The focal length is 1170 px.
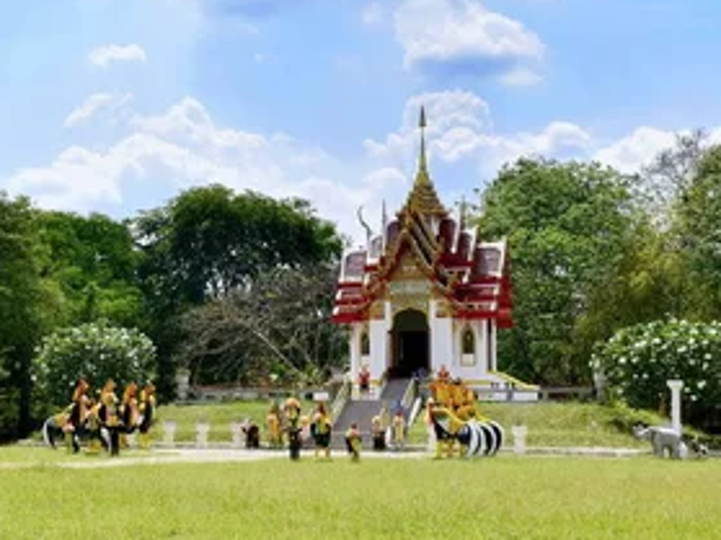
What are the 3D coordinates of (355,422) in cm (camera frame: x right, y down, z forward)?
(-16, 432, 3329)

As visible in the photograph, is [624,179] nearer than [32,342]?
No

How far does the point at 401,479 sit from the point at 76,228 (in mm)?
39814

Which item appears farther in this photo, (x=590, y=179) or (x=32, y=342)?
(x=590, y=179)

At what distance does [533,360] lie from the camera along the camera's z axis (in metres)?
47.0

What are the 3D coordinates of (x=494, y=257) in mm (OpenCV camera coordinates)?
(4638, -431, 42106)

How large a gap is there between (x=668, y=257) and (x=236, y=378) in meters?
18.8

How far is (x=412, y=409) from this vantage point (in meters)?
34.9

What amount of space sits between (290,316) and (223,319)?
10.0 ft

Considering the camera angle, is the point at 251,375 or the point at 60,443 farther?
the point at 251,375

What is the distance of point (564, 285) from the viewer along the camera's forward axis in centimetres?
4661

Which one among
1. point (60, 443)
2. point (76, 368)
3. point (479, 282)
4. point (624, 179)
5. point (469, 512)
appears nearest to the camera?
point (469, 512)

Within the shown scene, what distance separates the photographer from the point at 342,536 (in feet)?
29.3

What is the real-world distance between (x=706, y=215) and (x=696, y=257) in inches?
63.1

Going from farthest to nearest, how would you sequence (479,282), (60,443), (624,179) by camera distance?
(624,179) > (479,282) > (60,443)

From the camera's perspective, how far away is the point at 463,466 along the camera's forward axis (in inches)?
767

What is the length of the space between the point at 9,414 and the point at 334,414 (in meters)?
15.5

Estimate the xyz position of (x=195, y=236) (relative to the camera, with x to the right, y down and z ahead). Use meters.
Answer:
(-7.61, -1.55, 53.59)

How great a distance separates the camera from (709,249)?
35.8 m

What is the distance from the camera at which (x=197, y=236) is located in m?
53.6

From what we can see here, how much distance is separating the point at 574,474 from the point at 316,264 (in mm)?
33763

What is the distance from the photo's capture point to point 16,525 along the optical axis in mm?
8794

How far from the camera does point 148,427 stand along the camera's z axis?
25007 millimetres
